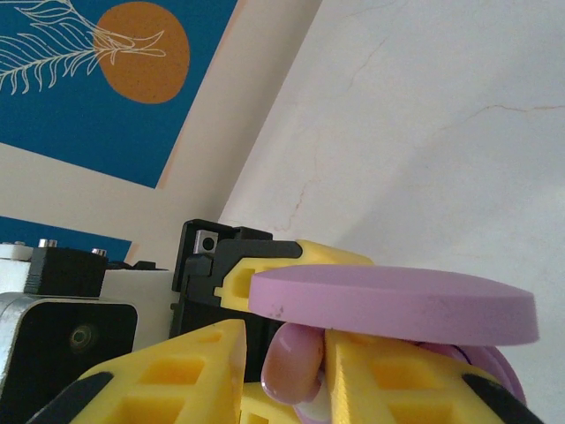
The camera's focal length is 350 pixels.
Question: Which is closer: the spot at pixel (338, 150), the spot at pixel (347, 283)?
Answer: The spot at pixel (347, 283).

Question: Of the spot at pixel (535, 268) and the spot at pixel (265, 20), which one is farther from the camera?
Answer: The spot at pixel (265, 20).

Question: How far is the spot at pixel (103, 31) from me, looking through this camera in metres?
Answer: 0.546 m.

